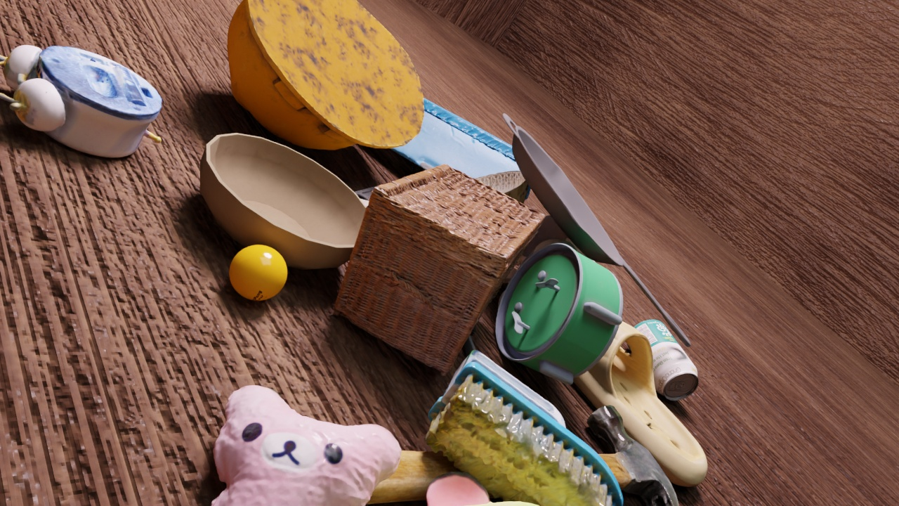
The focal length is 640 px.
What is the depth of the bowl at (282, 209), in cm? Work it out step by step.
Edge pixels: (200, 163), (356, 238)
Actual size ≈ 14.6 cm
Apparent size = √((356 - 200)² + (238 - 163)²) = 173 px
Distance = focal length × actual size / apparent size = 640 × 14.6 / 173 = 54.0 cm
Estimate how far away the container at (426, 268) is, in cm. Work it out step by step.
Edge pixels: (474, 178), (384, 342)
Actual size ≈ 16.4 cm
Apparent size = √((474 - 384)² + (342 - 178)²) = 187 px
Distance = focal length × actual size / apparent size = 640 × 16.4 / 187 = 56.1 cm
